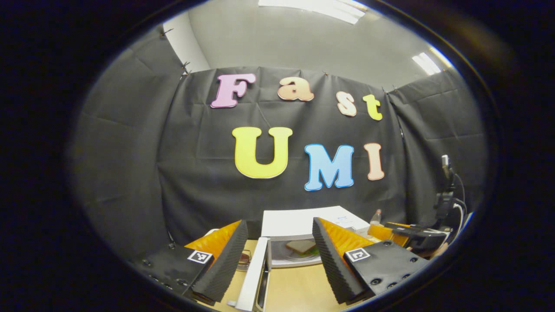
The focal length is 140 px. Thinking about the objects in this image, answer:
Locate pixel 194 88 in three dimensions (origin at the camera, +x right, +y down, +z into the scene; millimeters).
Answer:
(-614, -592, 767)

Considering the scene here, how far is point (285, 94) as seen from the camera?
0.874m

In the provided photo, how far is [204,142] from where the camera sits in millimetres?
739

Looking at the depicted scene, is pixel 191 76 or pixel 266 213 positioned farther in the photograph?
pixel 191 76

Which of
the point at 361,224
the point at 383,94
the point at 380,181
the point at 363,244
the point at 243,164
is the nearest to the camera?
the point at 363,244

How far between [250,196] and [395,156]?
119.9 centimetres

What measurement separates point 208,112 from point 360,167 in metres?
1.117

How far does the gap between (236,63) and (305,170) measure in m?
2.535

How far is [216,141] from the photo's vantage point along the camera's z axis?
29.73 inches

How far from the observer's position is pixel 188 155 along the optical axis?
705 mm

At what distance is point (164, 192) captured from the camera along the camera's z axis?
2.103ft

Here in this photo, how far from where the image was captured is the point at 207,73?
2.594 ft

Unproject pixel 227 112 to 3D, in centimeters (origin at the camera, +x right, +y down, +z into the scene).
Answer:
(-31.3, -33.4, 79.5)

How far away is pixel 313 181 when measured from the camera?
0.816 meters

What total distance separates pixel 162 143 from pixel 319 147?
1.035 m

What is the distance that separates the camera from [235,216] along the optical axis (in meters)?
0.701

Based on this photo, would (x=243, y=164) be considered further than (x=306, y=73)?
No
